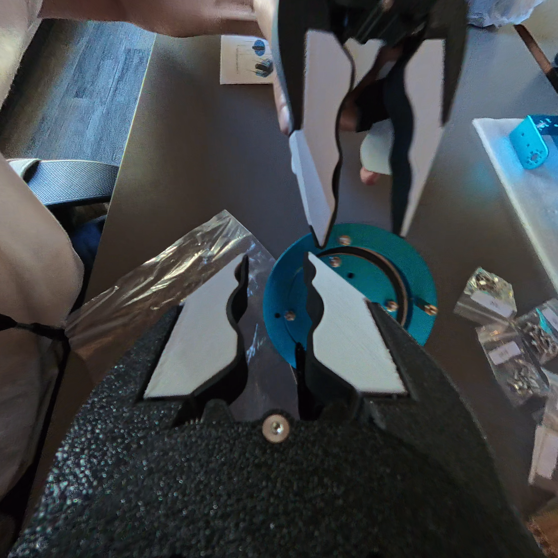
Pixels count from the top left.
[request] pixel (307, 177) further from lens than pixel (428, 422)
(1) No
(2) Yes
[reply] (2)
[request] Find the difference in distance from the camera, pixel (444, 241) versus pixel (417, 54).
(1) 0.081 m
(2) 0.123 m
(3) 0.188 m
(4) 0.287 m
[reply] (2)
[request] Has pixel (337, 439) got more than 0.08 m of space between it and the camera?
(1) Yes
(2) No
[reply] (2)
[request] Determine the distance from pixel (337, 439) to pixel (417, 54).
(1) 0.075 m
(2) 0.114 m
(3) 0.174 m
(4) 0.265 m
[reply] (3)
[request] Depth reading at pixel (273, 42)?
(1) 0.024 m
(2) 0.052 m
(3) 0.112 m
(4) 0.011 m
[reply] (3)
